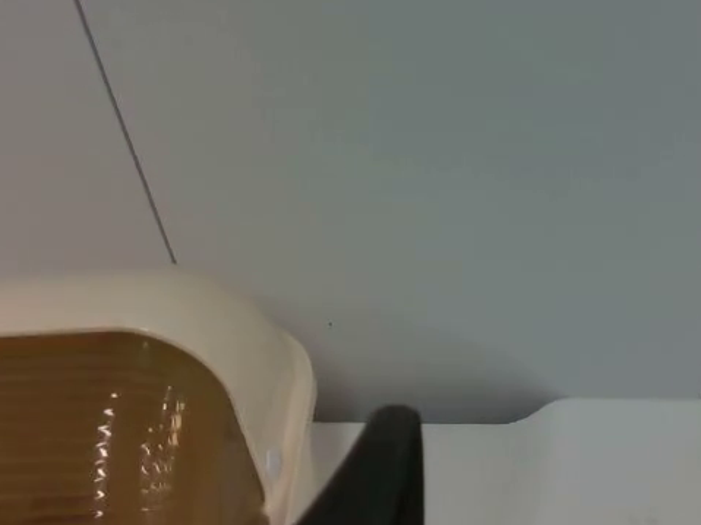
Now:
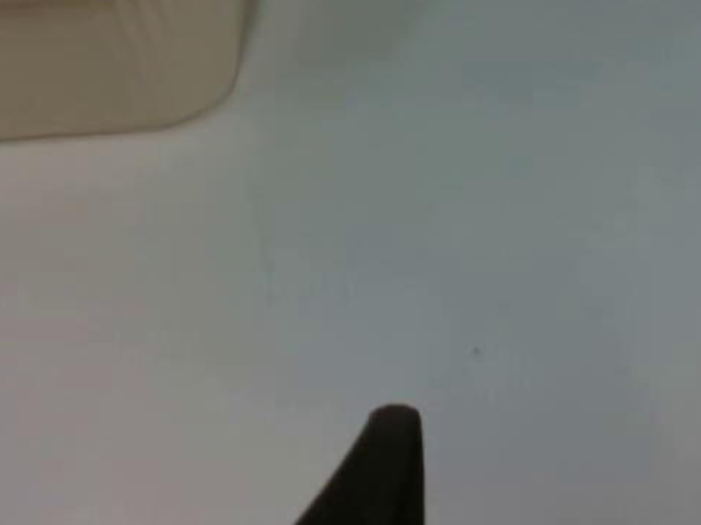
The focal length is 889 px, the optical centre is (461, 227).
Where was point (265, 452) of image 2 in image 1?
out of view
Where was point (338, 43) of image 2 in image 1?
out of view
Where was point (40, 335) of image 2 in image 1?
out of view
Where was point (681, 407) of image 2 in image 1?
out of view
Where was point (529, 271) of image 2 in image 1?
out of view
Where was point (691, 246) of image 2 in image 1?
out of view
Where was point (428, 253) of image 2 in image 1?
out of view
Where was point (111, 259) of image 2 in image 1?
out of view
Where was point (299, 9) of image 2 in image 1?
out of view
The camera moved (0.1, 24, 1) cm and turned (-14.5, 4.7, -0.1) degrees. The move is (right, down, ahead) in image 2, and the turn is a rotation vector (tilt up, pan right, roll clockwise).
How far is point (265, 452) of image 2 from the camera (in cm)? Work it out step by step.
In image 1: out of view, so can't triangulate
Estimated depth ≈ 40.6 cm
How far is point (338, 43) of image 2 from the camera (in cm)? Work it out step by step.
In image 1: out of view, so can't triangulate
Estimated depth ≈ 60.8 cm
